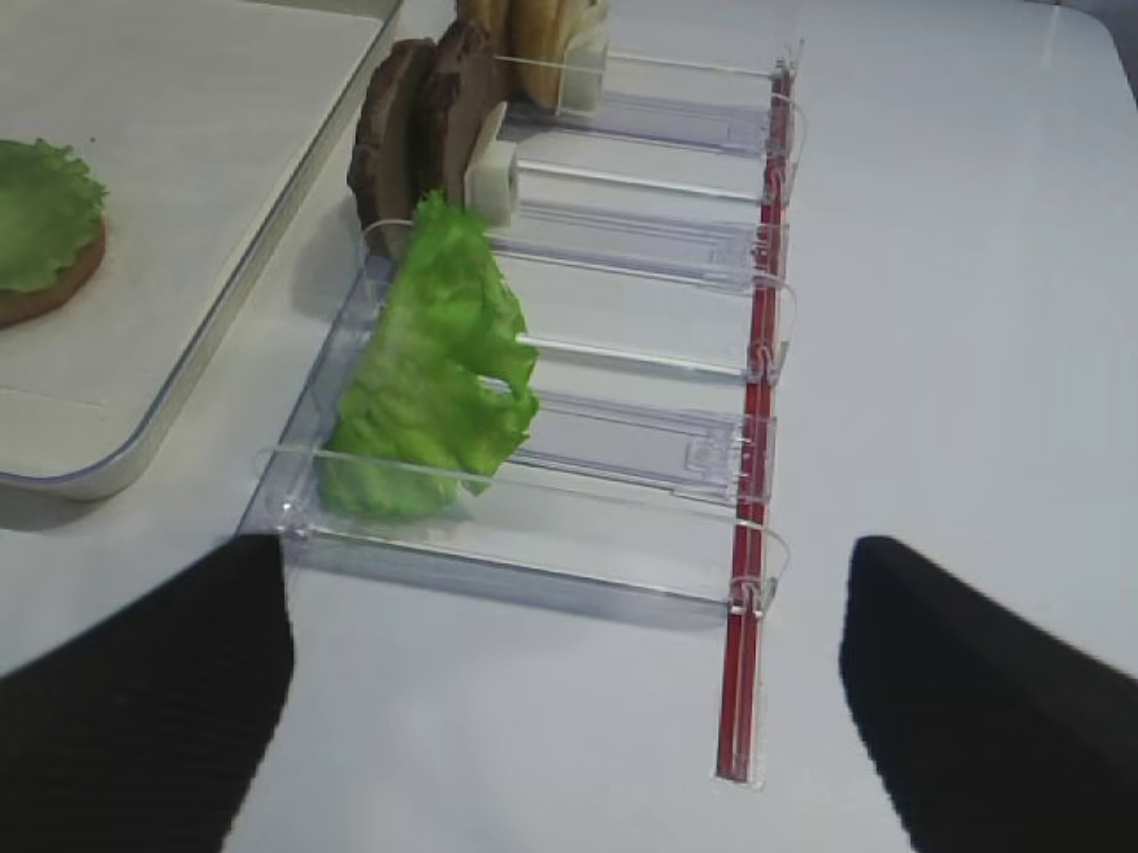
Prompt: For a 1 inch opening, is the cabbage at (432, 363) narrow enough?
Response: no

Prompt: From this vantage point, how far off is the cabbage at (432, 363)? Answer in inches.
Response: Roughly 11.4 inches.

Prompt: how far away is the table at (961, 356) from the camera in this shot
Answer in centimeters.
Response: That's 38.2 centimeters.

